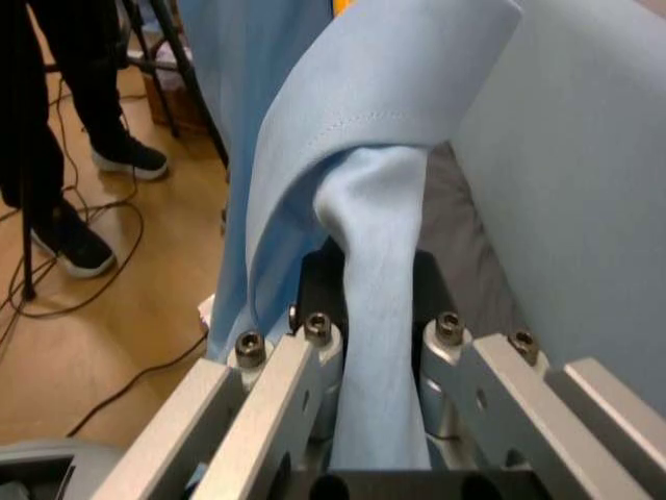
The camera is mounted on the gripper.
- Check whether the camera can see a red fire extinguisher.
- No.
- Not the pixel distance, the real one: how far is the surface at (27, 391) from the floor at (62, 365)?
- Roughly 84 mm.
